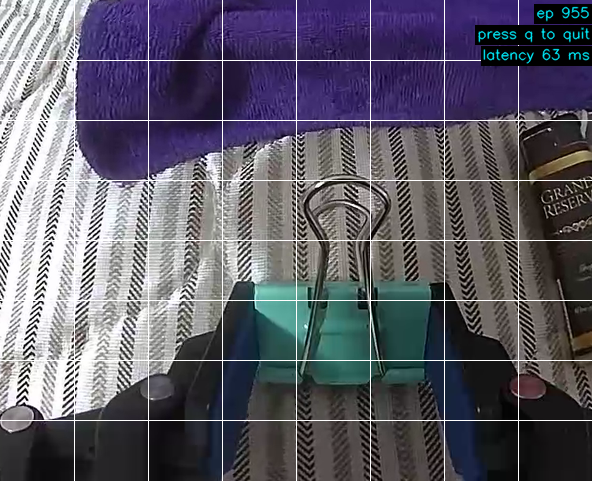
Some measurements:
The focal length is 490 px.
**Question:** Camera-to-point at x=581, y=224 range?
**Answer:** 0.126 m

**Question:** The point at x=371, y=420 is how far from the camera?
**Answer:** 0.118 m

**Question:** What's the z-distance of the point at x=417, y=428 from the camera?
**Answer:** 0.116 m

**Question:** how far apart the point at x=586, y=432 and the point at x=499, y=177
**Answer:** 0.102 m

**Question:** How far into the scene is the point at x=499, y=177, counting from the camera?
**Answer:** 0.147 m

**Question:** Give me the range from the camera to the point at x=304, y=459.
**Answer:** 0.114 m

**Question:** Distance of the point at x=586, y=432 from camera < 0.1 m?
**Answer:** Yes

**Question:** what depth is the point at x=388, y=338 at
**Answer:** 0.112 m

